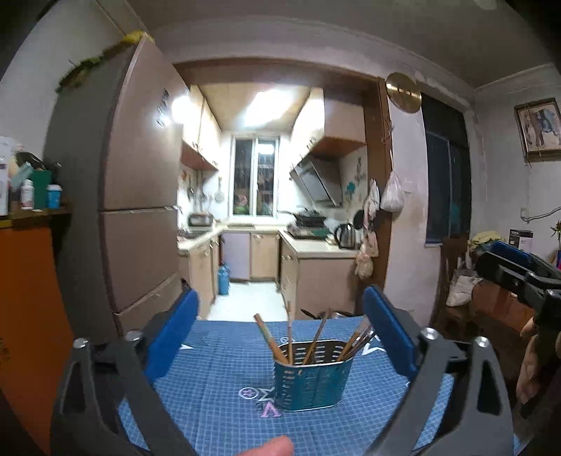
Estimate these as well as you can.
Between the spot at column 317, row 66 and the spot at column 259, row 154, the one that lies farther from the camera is the spot at column 259, row 154.
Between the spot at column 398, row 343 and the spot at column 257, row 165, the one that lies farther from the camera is the spot at column 257, row 165.
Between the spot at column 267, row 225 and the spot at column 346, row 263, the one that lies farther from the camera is the spot at column 267, row 225.
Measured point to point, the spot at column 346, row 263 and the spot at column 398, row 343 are 5.3 ft apart.
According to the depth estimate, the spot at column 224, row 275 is 8.5 ft from the camera.
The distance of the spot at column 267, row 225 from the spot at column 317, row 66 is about 8.1 ft.
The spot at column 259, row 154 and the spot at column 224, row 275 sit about 6.7 ft from each other.
